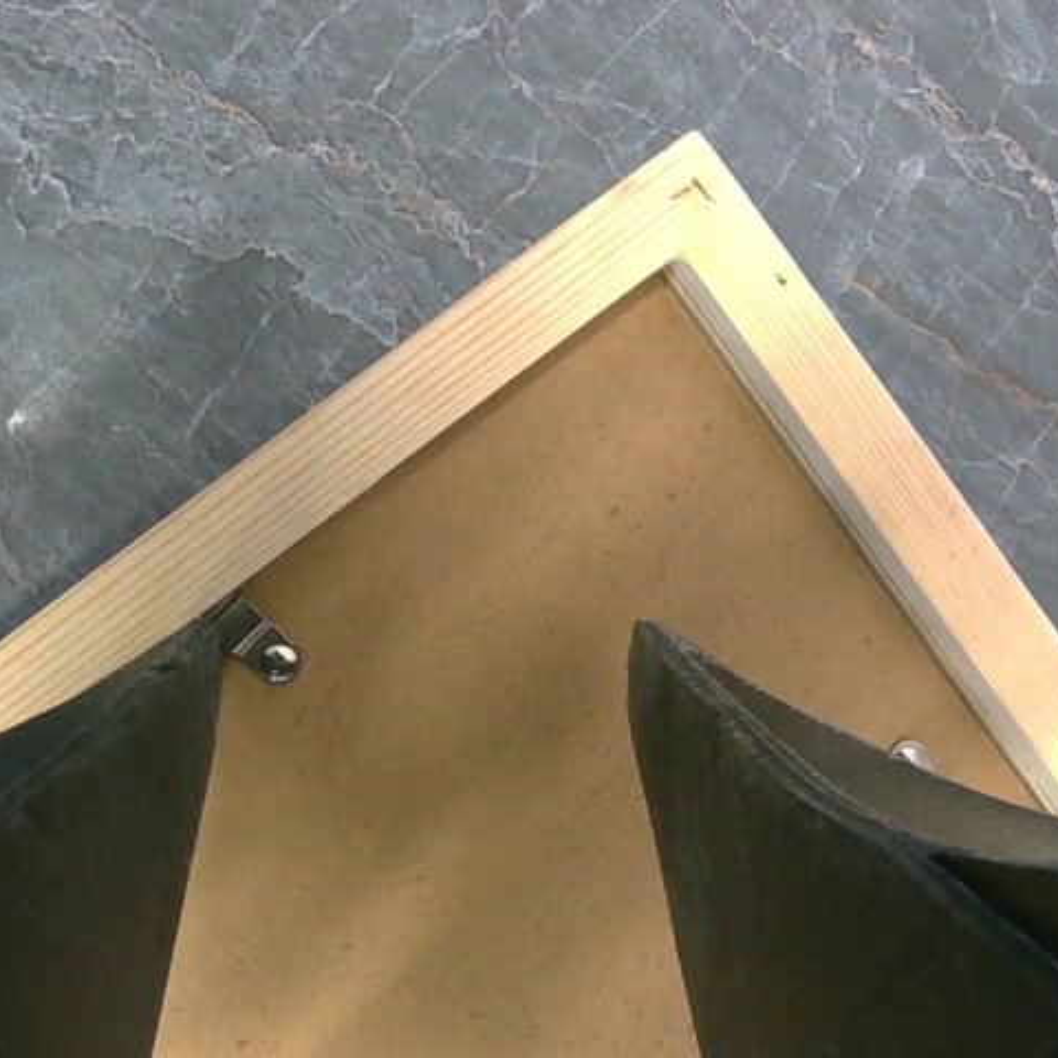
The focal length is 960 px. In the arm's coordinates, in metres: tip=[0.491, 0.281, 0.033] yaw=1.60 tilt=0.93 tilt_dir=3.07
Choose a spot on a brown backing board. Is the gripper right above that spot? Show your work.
Brown backing board: at (424, 915)
Going straight down, the gripper lands at: (409, 633)
Gap right in the picture ~ 0.003 m
Gap up in the picture ~ -0.051 m
Picture right, in the arm's axes = (cos(yaw), sin(yaw)) = (cos(1.60), sin(1.60)) = (-0.029, 1.000)
Picture up, in the arm's axes = (-sin(yaw), cos(yaw)) = (-1.000, -0.029)
Move = gap right * picture right + gap up * picture up = 0.003 * (-0.029, 1.000) + (-0.051) * (-1.000, -0.029) = (0.051, 0.004) m
New position = tip + move = (0.491, 0.281) + (0.051, 0.004) = (0.542, 0.285) m
Length of the move = sqrt(0.051**2 + 0.004**2) = 0.051 m
Lined up (within 0.02 m)? 0.051 >= 0.02, so no
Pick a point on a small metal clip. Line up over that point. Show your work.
Small metal clip: at (256, 640)
Going straight down, the gripper lands at: (409, 633)
Gap right in the picture ~ -0.027 m
Gap up in the picture ~ -0.001 m
Picture right, in the arm's axes = (cos(yaw), sin(yaw)) = (cos(1.60), sin(1.60)) = (-0.029, 1.000)
Picture up, in the arm's axes = (-sin(yaw), cos(yaw)) = (-1.000, -0.029)
Move = gap right * picture right + gap up * picture up = -0.027 * (-0.029, 1.000) + (-0.001) * (-1.000, -0.029) = (0.002, -0.027) m
New position = tip + move = (0.491, 0.281) + (0.002, -0.027) = (0.493, 0.254) m
Length of the move = sqrt(0.002**2 + (-0.027)**2) = 0.027 m
Already lined up (within 0.02 m)? 0.027 >= 0.02, so no
